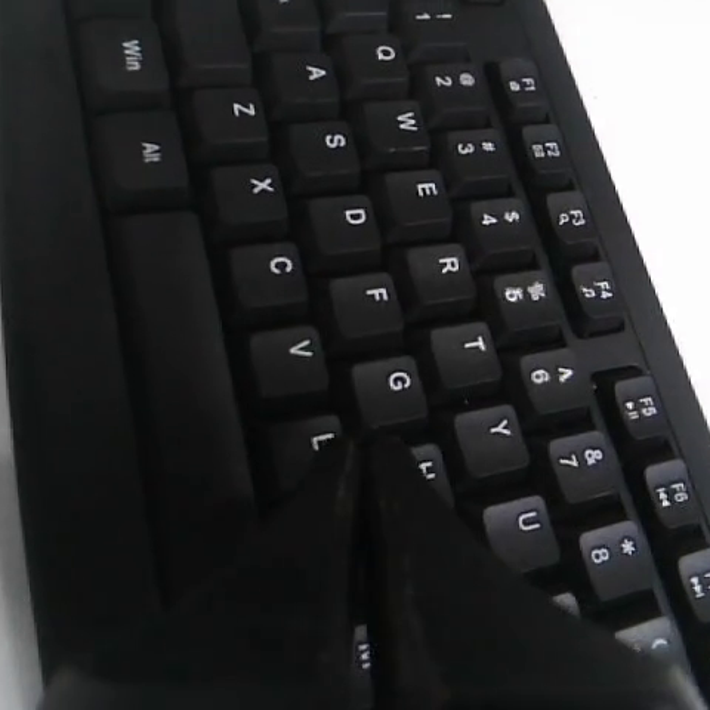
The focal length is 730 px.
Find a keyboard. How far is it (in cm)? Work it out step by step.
Location: (298, 225)
Opposite edges: (8, 355), (678, 355)
Span in pixels = 678 − 8 = 670 px
True span ≈ 14.8 cm
Depth = focal length × true span / span in pixels = 730 × 14.8 / 670 = 16.1 cm
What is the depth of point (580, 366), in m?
0.166
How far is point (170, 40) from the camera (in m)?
0.166
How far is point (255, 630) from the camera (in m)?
0.061
